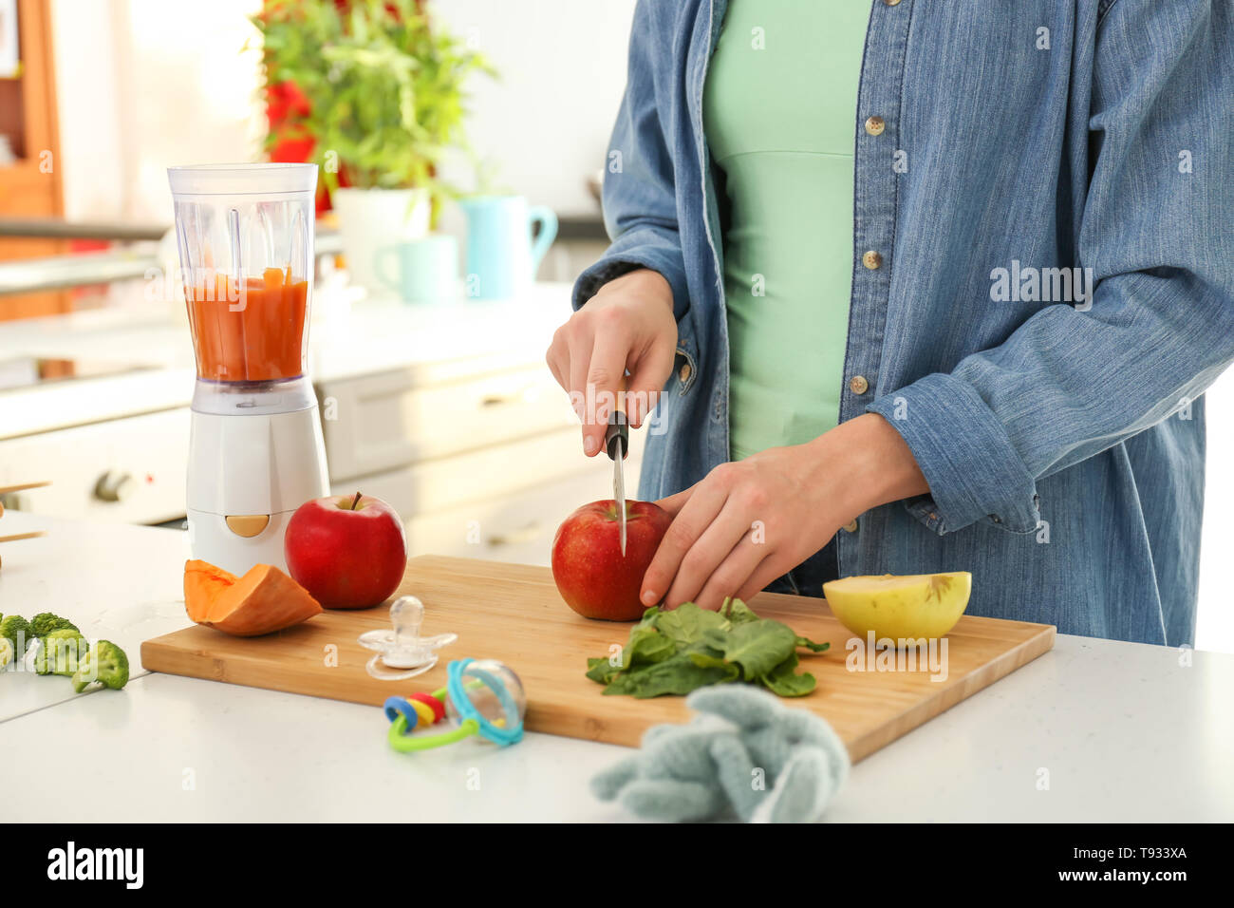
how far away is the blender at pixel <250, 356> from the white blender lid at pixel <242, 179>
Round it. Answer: Approximately 0.2 meters
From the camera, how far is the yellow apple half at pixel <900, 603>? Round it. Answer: Approximately 1.2 meters
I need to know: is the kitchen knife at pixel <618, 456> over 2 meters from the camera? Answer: No
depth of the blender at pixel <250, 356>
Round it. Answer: Approximately 1.4 meters
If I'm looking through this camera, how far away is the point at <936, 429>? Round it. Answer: Approximately 1.3 meters
